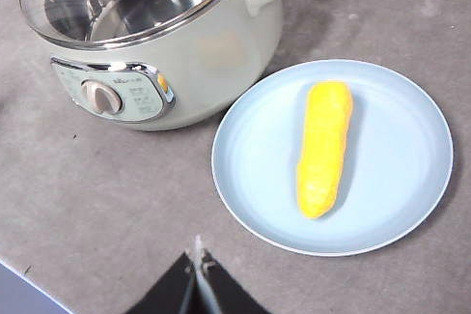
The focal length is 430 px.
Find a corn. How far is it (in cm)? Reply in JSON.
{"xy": [323, 149], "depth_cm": 36.4}
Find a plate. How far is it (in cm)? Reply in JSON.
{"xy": [392, 154], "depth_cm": 38.0}
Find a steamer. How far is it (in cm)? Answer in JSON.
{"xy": [171, 54], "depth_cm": 36.1}
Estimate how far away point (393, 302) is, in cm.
32.8
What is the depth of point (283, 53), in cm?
47.6
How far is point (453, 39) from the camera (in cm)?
42.6
